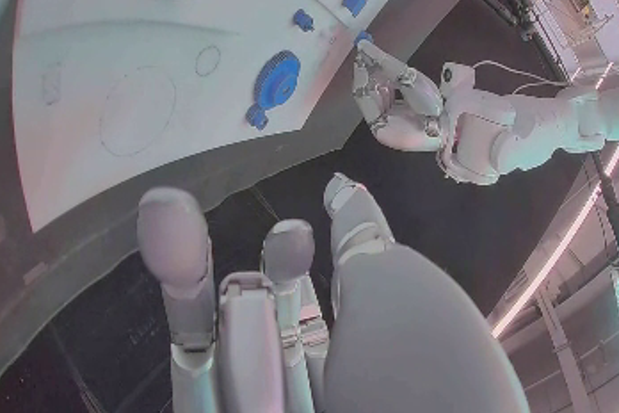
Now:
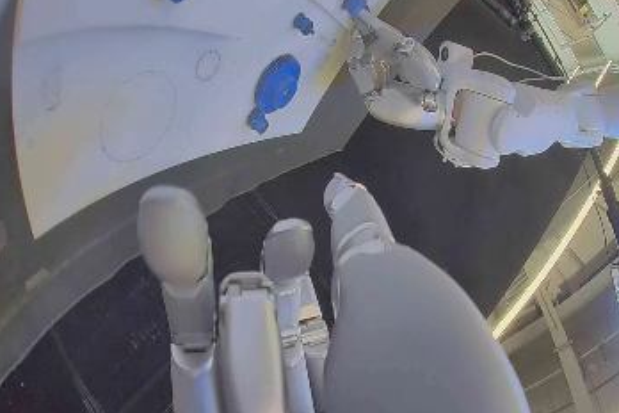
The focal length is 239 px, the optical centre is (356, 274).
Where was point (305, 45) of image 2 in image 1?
[304, 41]
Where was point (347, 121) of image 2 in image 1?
[347, 119]
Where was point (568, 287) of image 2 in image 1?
[567, 288]
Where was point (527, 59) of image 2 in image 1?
[528, 61]
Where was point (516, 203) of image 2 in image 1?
[516, 203]
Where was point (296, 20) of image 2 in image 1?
[295, 16]
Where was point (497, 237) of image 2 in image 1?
[496, 237]
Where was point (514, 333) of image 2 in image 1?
[514, 334]
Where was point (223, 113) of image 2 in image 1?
[222, 108]
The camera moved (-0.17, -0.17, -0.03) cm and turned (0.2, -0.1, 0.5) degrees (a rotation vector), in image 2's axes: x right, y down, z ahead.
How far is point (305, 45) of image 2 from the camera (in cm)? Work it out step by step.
Match in image 1: (304, 41)
Lens distortion: too large to triangulate
Estimated depth ≈ 22.2 cm
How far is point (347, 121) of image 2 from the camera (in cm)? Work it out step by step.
Match in image 1: (347, 119)
Lens distortion: too large to triangulate
Estimated depth ≈ 60.4 cm
